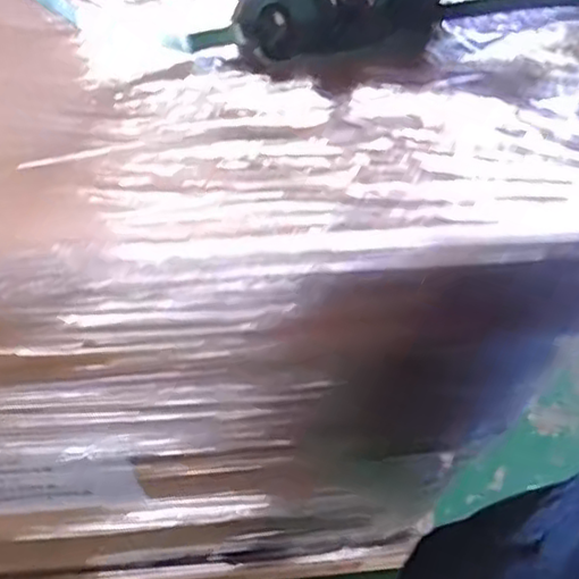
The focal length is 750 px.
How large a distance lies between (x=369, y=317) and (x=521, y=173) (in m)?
0.113

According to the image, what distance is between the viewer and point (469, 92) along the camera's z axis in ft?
1.458

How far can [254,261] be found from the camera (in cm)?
38.5

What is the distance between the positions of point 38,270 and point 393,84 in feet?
0.759

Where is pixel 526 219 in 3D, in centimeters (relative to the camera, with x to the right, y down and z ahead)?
(12.2, -3.7, 40.1)

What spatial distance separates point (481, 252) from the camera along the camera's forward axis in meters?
0.391

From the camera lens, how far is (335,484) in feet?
2.618

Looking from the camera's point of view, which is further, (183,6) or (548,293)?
(183,6)

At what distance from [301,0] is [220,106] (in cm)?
8.0

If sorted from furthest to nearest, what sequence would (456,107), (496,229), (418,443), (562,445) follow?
(562,445) > (418,443) > (456,107) > (496,229)

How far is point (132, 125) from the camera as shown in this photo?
43.4cm

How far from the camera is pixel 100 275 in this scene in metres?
0.380

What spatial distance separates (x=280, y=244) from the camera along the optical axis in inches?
15.30

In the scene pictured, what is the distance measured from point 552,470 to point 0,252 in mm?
1244

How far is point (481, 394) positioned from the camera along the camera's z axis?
582 millimetres

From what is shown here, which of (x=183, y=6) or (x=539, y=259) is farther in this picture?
(x=183, y=6)

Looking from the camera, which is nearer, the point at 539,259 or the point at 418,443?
the point at 539,259

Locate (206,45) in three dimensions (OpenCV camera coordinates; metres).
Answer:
(-0.051, -0.148, 0.450)

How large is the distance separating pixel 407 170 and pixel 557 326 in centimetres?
14.0

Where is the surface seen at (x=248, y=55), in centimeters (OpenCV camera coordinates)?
(-2.5, -14.3, 45.3)

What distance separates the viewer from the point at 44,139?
1.387ft

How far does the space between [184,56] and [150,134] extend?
0.188ft

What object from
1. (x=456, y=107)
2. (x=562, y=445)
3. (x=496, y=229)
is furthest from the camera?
(x=562, y=445)
